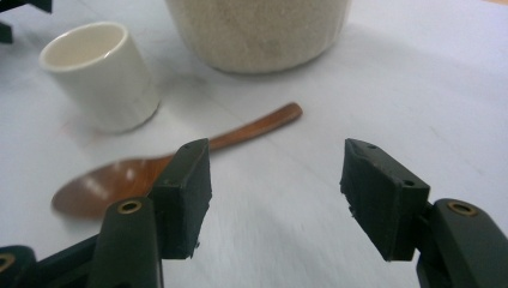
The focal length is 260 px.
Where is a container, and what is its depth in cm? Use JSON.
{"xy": [258, 33], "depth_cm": 19.4}
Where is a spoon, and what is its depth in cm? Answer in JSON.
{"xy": [150, 171], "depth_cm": 17.9}
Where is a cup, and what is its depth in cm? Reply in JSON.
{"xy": [102, 75], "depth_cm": 17.7}
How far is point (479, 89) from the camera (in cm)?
20.7
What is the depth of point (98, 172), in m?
0.179
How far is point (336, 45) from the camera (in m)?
0.265
